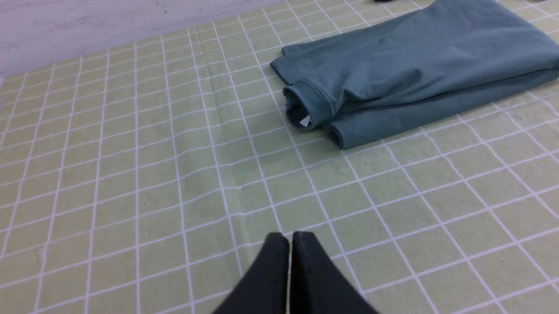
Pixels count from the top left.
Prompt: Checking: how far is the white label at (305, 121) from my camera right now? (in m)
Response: Roughly 0.442 m from the viewpoint.

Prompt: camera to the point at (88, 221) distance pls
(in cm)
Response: The point at (88, 221) sits about 42.8 cm away.

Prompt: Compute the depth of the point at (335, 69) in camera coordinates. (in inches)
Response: Approximately 19.0 in.

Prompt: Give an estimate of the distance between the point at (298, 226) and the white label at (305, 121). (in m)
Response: The distance is about 0.125 m.

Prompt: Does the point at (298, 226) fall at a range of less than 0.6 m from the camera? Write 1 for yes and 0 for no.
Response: 1

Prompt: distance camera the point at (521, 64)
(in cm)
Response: About 45.7 cm.

